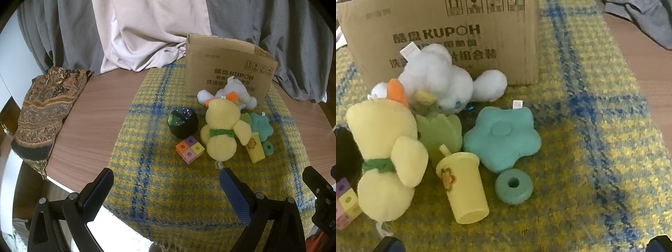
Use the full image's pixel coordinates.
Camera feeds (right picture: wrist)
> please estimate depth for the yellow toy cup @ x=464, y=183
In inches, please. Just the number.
9.7
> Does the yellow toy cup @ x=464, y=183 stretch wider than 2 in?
no
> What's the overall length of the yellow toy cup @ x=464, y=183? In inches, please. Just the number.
2.6
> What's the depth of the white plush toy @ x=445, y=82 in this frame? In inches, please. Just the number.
10.6
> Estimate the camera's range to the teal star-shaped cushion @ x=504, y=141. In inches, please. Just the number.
11.1
